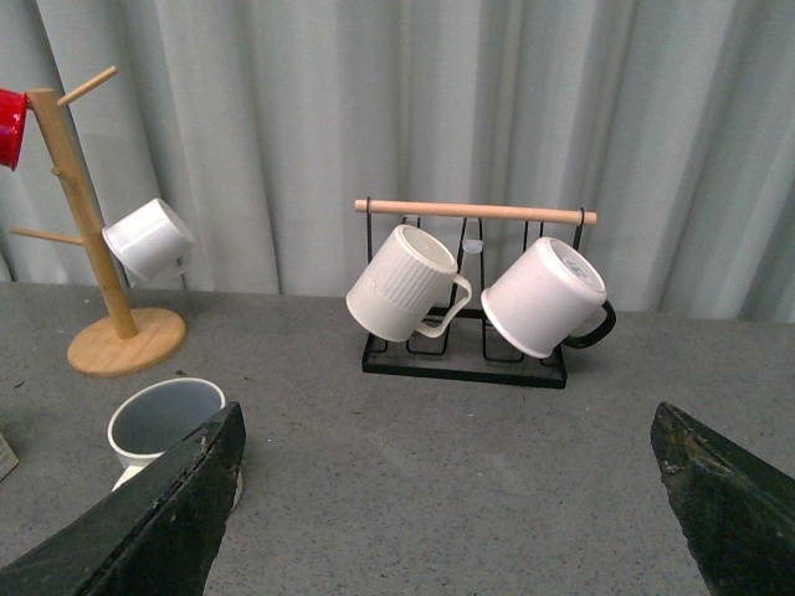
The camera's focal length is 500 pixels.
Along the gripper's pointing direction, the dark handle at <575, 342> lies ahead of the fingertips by 35 centimeters.
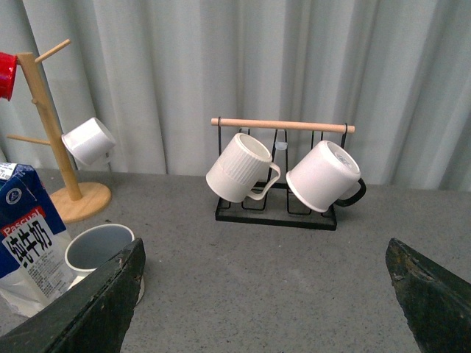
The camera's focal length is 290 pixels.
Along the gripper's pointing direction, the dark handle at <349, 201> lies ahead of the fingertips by 35 centimeters.
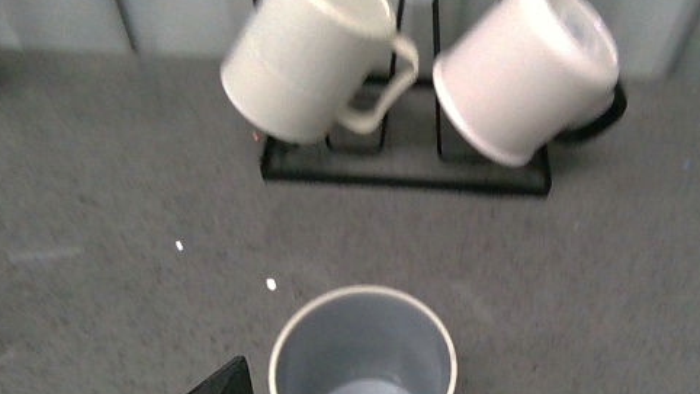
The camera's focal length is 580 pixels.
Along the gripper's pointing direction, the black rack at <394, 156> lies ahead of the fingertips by 36 centimeters.
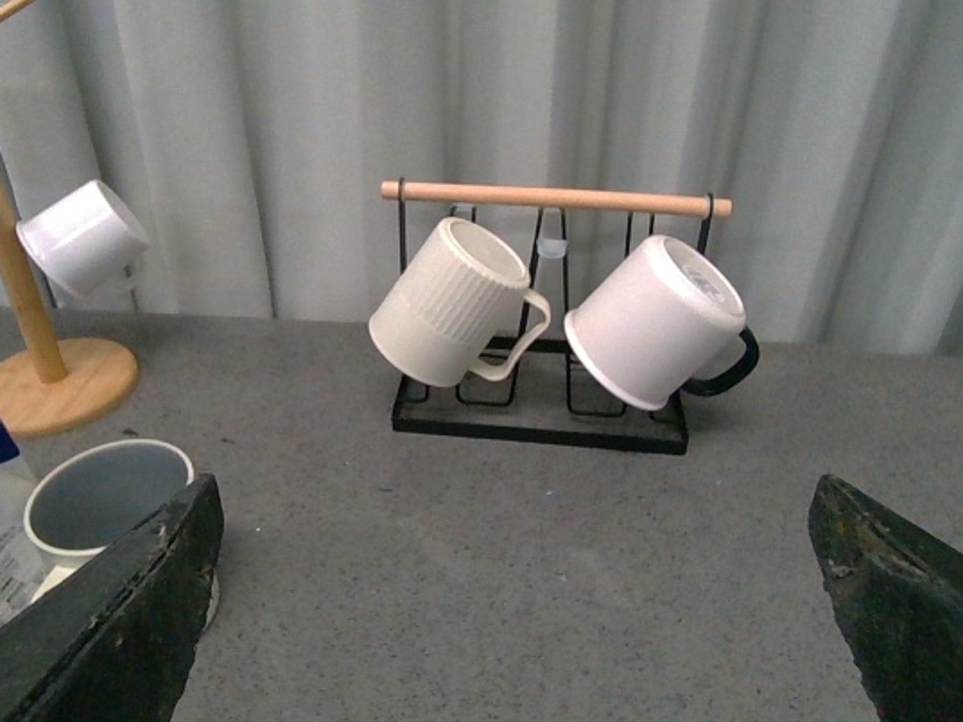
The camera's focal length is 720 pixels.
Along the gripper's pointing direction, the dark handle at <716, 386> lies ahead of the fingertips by 35 centimeters.
